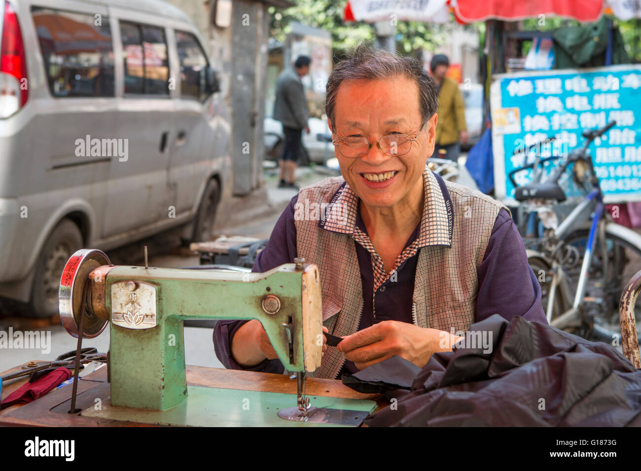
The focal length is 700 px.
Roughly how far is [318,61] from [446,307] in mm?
12717

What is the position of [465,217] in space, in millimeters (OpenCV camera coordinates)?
(400, -51, 1927)

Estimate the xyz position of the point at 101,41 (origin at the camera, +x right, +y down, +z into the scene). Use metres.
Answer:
(-1.47, -1.31, 4.71)

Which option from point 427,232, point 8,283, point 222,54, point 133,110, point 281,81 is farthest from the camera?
point 281,81

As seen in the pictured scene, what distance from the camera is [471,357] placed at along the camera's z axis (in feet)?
4.25

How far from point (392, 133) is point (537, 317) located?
585 mm

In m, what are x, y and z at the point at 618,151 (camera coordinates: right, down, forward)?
(2.27, -0.64, 5.34)

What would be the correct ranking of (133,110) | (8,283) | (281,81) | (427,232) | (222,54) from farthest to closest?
(281,81) → (222,54) → (133,110) → (8,283) → (427,232)

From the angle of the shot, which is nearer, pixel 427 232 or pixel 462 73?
pixel 427 232

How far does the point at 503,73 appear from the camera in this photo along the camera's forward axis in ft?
18.4

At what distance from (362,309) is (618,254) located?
2974 mm

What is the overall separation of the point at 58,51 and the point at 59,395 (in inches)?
125

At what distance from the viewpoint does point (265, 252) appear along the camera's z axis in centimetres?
202

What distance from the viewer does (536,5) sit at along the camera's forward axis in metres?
5.09

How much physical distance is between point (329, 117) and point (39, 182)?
2.65 m

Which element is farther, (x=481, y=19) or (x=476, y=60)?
(x=476, y=60)

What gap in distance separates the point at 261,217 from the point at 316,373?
6.87 m

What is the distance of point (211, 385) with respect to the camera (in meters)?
1.63

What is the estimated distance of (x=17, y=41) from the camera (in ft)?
12.6

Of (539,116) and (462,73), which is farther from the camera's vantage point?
(462,73)

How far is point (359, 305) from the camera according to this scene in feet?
6.40

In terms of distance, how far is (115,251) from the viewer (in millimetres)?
6148

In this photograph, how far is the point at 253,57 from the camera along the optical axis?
9.16 meters
